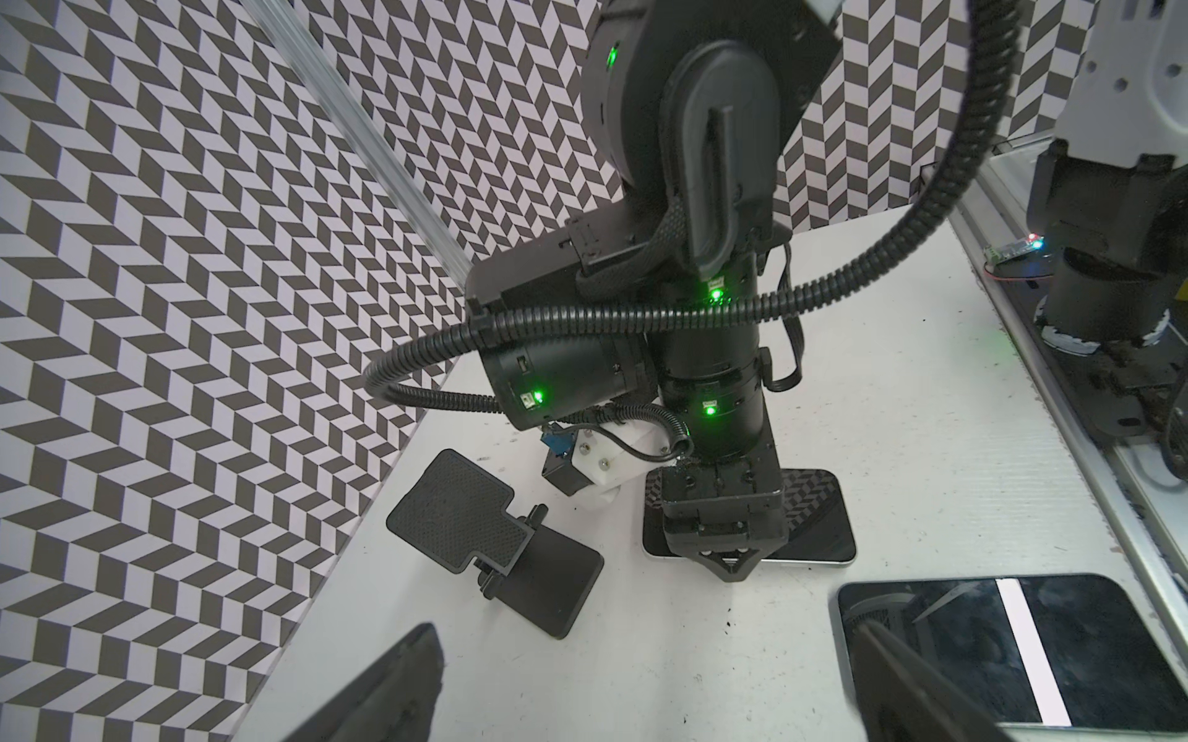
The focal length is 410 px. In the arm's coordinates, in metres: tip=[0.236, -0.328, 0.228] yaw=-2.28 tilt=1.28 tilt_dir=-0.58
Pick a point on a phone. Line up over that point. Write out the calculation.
Phone: pixel (1045, 647)
Spot straight below the gripper: below the image
Offset right in the image ~ 0.148 m
Offset up in the image ~ 0.035 m
Image right, in the arm's axes = (cos(yaw), sin(yaw)) = (cos(-2.28), sin(-2.28)) = (-0.651, -0.759)
Image up, in the arm's axes = (-sin(yaw), cos(yaw)) = (0.759, -0.651)
Move = offset right * image right + offset up * image up = 0.148 * (-0.651, -0.759) + 0.035 * (0.759, -0.651) = (-0.070, -0.135) m
Goal = tip + move = (0.236, -0.328) + (-0.070, -0.135) = (0.166, -0.463) m
Length of the move = sqrt((-0.070)**2 + (-0.135)**2) = 0.152 m
Lined up already (within 0.02 m)? 0.152 >= 0.02, so no
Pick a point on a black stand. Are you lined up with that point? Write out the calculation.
Black stand: pixel (538, 570)
Spot straight below the gripper: below the image
Offset right in the image ~ -0.175 m
Offset up in the image ~ 0.124 m
Image right, in the arm's axes = (cos(yaw), sin(yaw)) = (cos(-2.28), sin(-2.28)) = (-0.651, -0.759)
Image up, in the arm's axes = (-sin(yaw), cos(yaw)) = (0.759, -0.651)
Move = offset right * image right + offset up * image up = -0.175 * (-0.651, -0.759) + 0.124 * (0.759, -0.651) = (0.208, 0.052) m
Goal = tip + move = (0.236, -0.328) + (0.208, 0.052) = (0.444, -0.276) m
Length of the move = sqrt(0.208**2 + 0.052**2) = 0.214 m
Lined up (within 0.02 m)? 0.214 >= 0.02, so no
